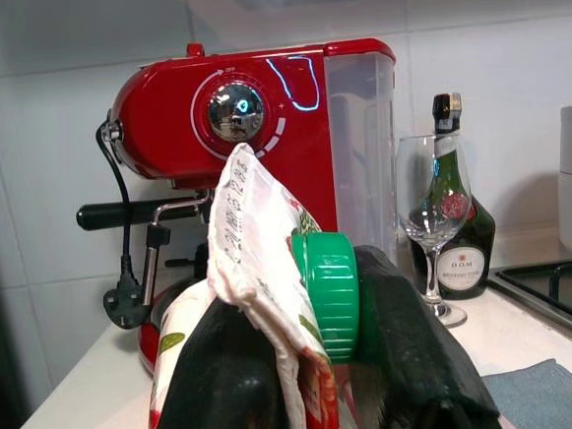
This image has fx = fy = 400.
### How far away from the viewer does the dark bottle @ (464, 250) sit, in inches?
18.0 in

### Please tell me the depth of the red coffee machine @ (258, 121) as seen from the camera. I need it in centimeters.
31.9 cm

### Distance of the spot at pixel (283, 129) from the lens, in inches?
12.7 in

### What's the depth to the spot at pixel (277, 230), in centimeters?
8.4 cm

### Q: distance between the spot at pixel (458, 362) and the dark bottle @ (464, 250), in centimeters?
43.6 cm

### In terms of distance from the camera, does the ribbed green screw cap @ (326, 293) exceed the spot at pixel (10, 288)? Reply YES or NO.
NO

